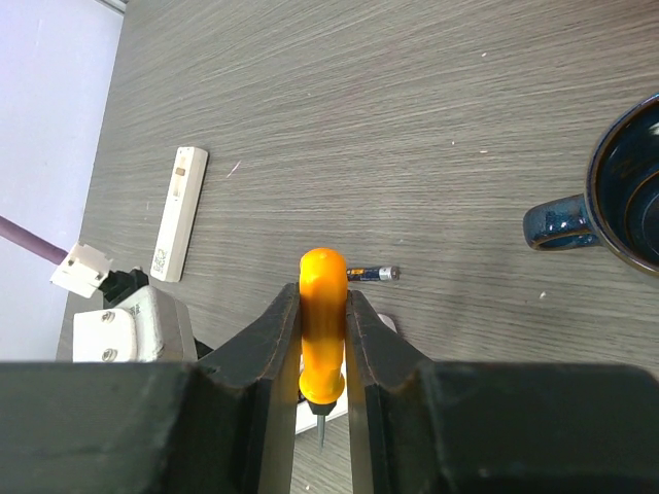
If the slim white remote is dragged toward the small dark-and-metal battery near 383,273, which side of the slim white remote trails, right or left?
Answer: Left.
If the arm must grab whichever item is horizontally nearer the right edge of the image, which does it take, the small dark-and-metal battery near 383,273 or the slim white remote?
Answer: The small dark-and-metal battery.
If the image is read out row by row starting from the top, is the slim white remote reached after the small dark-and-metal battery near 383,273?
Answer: No.
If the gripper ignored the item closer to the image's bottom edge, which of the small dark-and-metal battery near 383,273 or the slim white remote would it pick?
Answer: The slim white remote.
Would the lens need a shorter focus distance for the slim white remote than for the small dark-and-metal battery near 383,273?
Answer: No.
